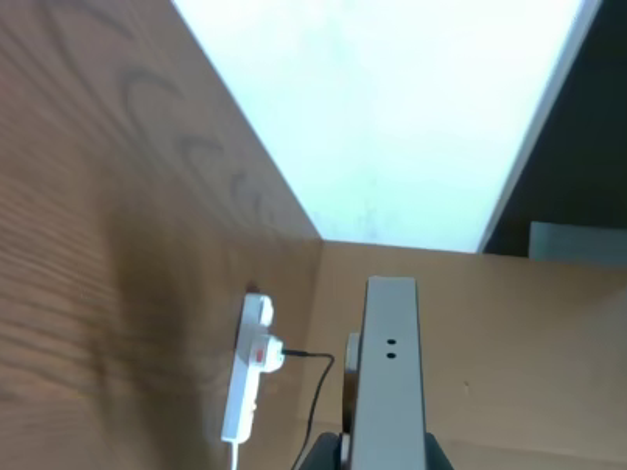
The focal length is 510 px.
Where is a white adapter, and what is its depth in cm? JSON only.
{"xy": [257, 347], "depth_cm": 68.6}
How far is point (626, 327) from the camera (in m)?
1.062
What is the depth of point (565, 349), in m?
1.067
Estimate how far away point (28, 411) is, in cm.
33.4
